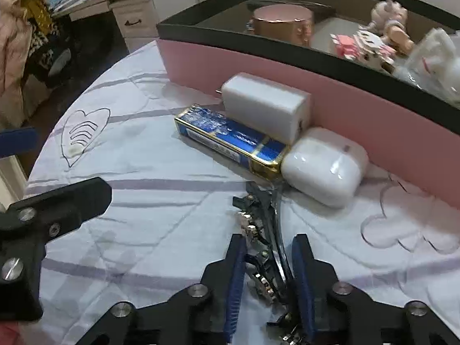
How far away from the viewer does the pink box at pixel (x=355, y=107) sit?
Around 12.6 cm.
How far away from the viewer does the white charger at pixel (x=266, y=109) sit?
Around 13.6 cm.
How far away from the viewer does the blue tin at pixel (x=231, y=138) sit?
Around 15.0 cm.
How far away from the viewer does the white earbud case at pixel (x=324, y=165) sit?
Around 13.1 cm.
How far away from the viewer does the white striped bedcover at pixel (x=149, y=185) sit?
Around 14.7 cm.
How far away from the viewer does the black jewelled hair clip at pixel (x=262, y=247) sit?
Around 12.1 cm.
